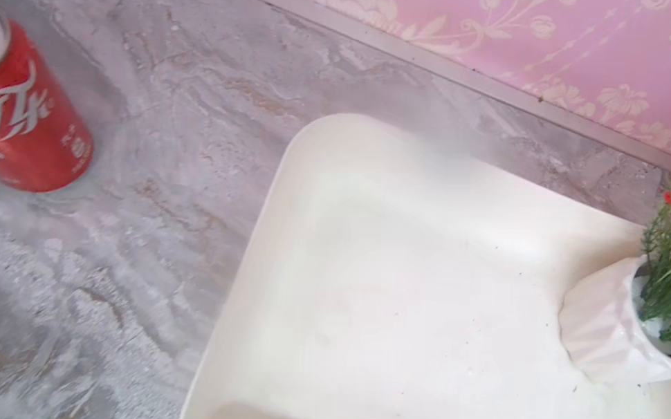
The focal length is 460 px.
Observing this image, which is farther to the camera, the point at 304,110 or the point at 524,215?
the point at 304,110

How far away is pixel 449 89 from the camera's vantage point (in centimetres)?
45.5

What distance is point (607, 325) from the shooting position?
1.027 feet

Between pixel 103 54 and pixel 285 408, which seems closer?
pixel 285 408

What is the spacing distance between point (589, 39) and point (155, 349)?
1.416ft

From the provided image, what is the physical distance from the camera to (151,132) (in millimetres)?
405

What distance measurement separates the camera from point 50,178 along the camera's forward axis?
1.176 feet

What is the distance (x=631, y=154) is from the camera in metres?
0.466

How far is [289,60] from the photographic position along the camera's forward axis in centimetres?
44.5

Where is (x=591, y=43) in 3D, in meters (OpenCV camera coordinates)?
(0.238, -0.145, 0.409)

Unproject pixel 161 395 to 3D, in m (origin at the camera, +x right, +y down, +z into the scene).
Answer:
(-0.114, 0.119, 0.332)

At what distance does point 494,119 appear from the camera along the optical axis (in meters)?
0.447

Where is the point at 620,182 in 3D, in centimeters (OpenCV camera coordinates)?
(29.2, -2.7, 43.6)

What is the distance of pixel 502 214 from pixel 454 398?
0.481 ft

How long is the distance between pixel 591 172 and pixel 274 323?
1.095 feet

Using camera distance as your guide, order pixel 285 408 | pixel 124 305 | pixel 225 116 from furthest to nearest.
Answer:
pixel 225 116
pixel 124 305
pixel 285 408

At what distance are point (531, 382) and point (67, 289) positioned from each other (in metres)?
0.348

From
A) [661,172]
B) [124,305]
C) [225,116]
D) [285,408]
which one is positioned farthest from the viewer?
[661,172]

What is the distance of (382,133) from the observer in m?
0.338

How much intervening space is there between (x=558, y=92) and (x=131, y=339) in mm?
442

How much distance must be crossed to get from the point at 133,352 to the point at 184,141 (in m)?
0.157

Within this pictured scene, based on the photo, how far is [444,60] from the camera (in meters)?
0.484

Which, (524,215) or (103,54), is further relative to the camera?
(103,54)
